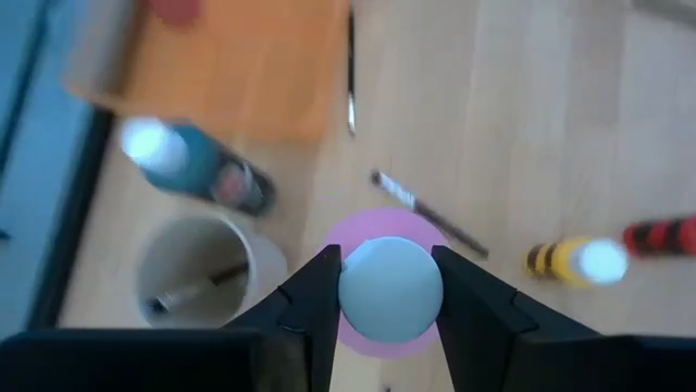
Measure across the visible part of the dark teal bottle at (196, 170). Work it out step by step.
Physical size: about 4.2 cm
Edges: (190, 195), (207, 135)
Size in the image = sqrt((207 - 190)^2 + (195 - 135)^2) = 62 px
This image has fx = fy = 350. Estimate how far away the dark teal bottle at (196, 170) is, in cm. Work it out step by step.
Distance from the camera = focal length * physical size / size in the image = 350 * 4.2 / 62 = 23.7 cm
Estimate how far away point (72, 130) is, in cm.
38.6
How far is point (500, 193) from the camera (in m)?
0.33
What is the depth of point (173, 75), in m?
0.40
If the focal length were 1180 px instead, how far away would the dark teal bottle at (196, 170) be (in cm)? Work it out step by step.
Distance from the camera = focal length * physical size / size in the image = 1180 * 4.2 / 62 = 79.9 cm
